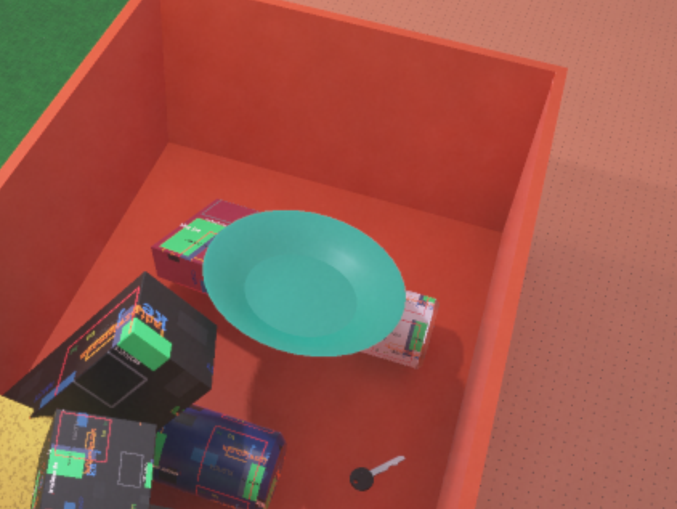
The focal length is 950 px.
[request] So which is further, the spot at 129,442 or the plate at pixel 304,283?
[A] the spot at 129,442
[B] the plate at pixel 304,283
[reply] [B] the plate at pixel 304,283
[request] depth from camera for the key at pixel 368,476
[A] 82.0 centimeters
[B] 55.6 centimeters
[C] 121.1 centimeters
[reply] [A] 82.0 centimeters
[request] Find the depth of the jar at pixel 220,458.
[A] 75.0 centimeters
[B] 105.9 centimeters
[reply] [A] 75.0 centimeters
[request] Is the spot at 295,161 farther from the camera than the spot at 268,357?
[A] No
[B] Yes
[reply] [B] Yes
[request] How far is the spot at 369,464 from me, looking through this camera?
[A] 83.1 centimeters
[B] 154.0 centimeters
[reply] [A] 83.1 centimeters
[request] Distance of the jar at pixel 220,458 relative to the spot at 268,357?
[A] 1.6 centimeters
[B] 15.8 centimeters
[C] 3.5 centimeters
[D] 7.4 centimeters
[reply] [B] 15.8 centimeters
